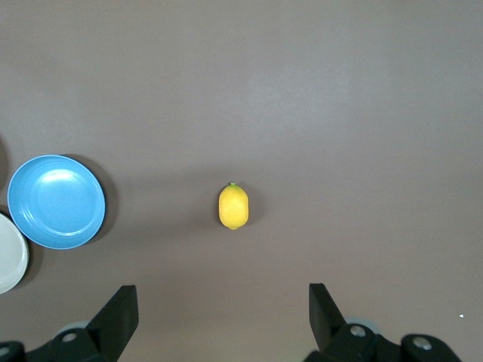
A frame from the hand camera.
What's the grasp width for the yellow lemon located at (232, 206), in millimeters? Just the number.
60
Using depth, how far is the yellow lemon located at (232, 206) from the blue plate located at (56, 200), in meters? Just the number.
0.371
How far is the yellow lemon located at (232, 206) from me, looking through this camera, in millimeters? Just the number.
558
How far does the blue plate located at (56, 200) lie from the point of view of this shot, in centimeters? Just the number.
60.4
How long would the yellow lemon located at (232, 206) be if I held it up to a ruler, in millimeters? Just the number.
92
